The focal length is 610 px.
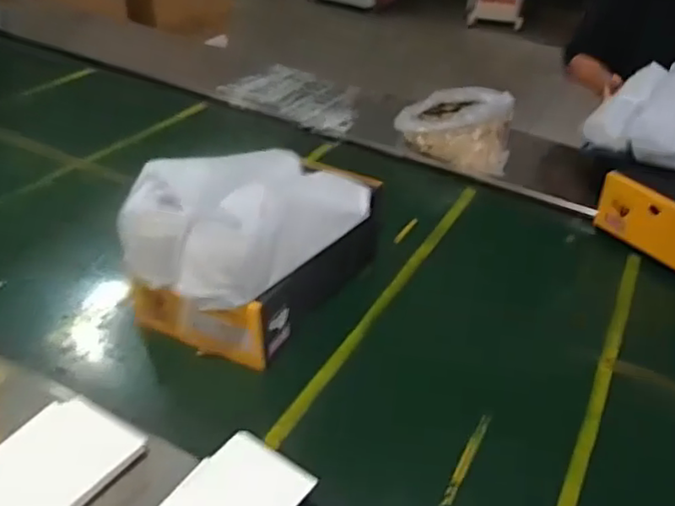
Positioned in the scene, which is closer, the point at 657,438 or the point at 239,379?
the point at 657,438

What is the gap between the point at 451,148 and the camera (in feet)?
4.313

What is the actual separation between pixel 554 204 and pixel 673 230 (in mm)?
349

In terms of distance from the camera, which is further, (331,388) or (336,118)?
(336,118)

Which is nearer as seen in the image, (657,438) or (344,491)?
(657,438)

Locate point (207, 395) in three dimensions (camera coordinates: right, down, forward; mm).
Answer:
(-169, 192, 925)

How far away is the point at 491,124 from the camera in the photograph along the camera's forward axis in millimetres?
1296

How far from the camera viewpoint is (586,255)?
1.088 metres

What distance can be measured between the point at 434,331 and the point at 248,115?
0.896 m

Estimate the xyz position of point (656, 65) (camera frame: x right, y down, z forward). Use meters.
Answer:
(0.665, -0.393, 1.146)

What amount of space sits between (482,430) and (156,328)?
467mm

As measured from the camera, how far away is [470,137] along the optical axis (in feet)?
4.258

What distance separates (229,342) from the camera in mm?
895

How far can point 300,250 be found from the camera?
86.2 centimetres

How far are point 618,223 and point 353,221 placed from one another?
1.761 ft

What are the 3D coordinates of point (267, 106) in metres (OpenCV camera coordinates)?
(-0.164, -0.369, 1.564)

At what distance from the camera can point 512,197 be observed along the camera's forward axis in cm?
135.8

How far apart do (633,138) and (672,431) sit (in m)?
0.601

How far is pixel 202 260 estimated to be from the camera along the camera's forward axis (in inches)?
30.67

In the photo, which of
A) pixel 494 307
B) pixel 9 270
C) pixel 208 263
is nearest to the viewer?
pixel 208 263

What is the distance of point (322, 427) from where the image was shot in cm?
88.5

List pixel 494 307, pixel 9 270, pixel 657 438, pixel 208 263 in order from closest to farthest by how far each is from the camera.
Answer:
1. pixel 657 438
2. pixel 208 263
3. pixel 494 307
4. pixel 9 270

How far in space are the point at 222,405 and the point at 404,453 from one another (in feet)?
0.858
